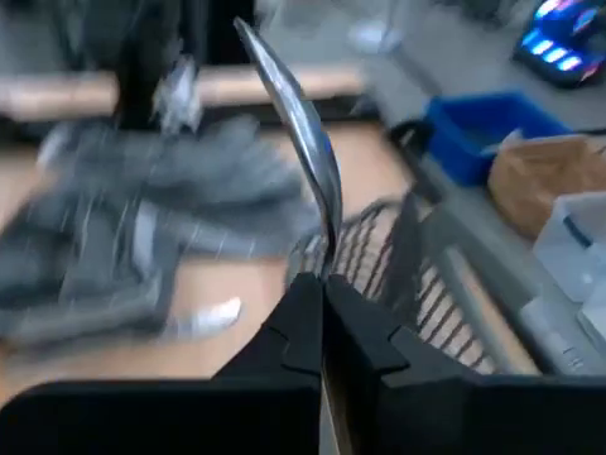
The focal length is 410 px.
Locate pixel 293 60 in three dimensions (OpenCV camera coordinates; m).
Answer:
(-0.066, -1.114, 2.721)

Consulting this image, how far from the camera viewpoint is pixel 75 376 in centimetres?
35.3

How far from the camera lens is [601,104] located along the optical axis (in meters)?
2.718

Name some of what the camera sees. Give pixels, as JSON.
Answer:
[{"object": "spoon", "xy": [293, 108]}]

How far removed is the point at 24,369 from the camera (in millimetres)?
351

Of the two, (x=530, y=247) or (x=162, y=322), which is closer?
(x=162, y=322)

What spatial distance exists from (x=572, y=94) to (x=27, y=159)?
126.12 inches

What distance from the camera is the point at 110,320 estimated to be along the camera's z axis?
358 millimetres

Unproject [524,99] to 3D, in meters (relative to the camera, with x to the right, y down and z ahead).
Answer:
(1.151, -0.668, 2.192)

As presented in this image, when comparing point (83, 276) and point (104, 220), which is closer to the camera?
point (83, 276)

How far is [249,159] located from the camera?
537mm

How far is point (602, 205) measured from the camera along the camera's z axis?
1633mm

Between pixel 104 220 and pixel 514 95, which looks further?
pixel 514 95

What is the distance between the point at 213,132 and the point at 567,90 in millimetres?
3016

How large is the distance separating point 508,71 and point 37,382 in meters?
3.303

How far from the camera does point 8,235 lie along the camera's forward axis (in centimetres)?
41.2

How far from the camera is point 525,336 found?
0.423m

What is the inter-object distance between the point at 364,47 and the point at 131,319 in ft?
9.863
